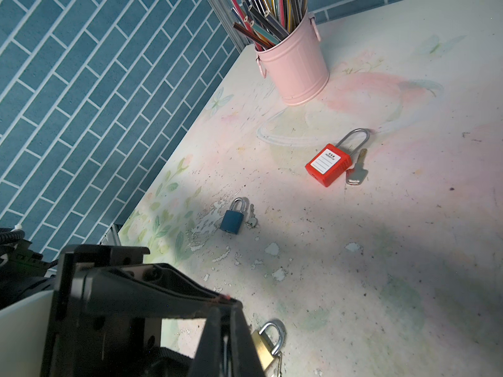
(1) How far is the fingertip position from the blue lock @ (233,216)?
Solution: 273 mm
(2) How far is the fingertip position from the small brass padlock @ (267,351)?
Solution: 194 mm
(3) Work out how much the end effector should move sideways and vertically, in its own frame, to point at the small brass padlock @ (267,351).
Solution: right by 52 mm and down by 168 mm
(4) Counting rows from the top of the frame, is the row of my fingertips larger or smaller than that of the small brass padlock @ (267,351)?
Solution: smaller
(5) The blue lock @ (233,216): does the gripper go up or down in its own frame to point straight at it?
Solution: down
